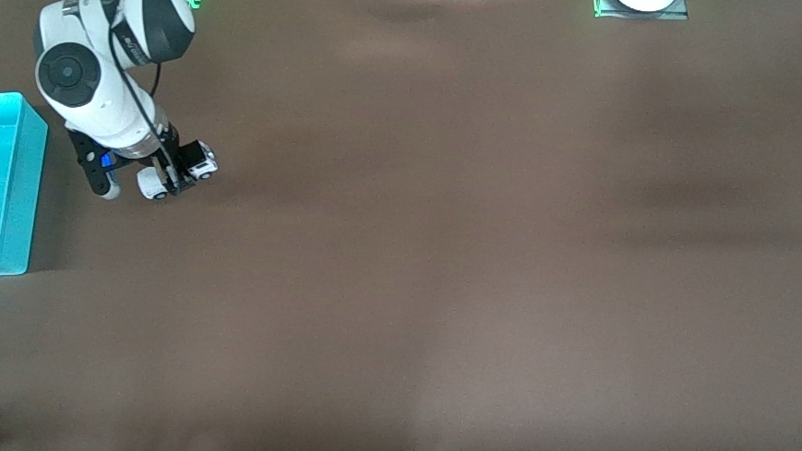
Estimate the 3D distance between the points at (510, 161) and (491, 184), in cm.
6.4
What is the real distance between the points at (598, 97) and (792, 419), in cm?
65.2
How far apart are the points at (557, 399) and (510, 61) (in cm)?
65.2
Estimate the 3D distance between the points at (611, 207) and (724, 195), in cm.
21.6
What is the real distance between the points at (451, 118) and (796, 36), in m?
0.734
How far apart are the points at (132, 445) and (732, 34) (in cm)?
136.4
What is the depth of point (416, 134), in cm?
116.0
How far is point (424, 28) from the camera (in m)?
1.216
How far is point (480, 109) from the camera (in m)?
1.180
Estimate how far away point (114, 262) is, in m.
1.081
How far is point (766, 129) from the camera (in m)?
1.163
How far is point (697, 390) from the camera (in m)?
1.008
